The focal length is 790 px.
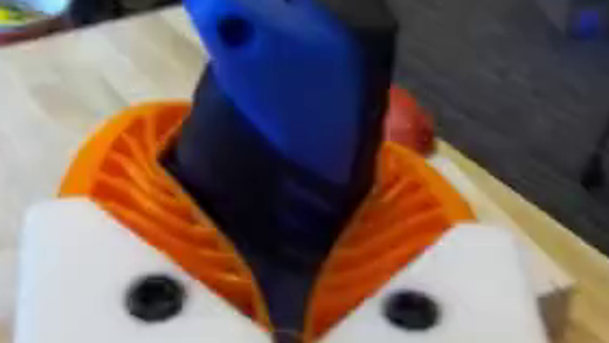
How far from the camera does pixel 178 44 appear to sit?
1044mm

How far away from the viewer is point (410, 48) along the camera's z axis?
3076mm

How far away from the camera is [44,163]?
81.9cm

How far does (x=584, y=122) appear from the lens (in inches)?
107.57

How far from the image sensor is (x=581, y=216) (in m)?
2.337

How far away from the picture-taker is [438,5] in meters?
3.425

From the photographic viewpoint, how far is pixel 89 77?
0.962 meters

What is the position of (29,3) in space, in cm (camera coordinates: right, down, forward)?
(-41.4, -25.2, 115.9)

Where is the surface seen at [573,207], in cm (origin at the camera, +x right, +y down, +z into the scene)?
(78.0, 10.0, 236.2)

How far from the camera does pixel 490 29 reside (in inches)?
128.27

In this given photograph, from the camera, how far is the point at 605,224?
2.307 meters
